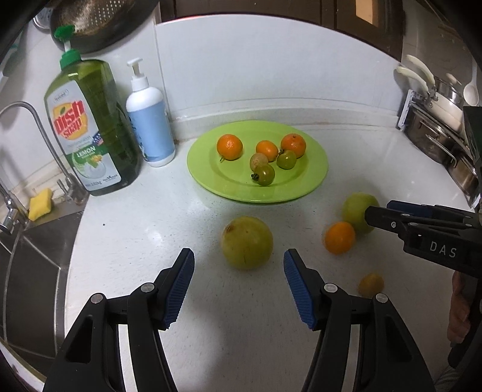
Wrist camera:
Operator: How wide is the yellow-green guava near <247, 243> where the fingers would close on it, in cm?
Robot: Around 4.7 cm, I'd say.
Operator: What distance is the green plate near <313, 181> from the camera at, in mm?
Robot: Roughly 234 mm.
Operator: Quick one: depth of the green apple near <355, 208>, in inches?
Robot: Close to 6.9 in.
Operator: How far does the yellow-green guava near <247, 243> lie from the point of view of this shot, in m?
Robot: About 0.151 m from the camera.
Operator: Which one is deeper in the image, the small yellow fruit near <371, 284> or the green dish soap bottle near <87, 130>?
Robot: The green dish soap bottle is further.
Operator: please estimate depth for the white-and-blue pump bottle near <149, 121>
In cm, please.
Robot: It's roughly 22.9 cm from the lens.
